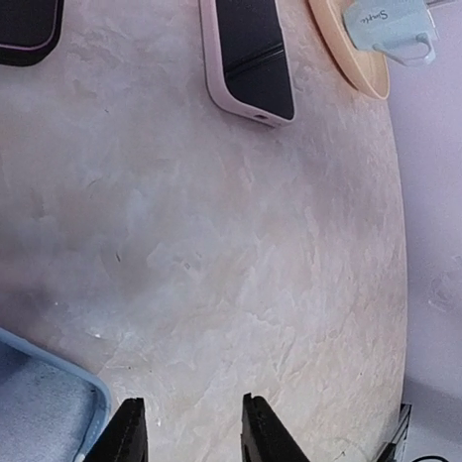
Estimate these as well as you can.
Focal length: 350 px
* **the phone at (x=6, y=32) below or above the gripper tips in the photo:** above
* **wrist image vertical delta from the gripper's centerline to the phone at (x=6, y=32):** 11.0 centimetres up
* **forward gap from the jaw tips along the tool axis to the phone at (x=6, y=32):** 5.8 centimetres
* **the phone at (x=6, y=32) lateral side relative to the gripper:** left
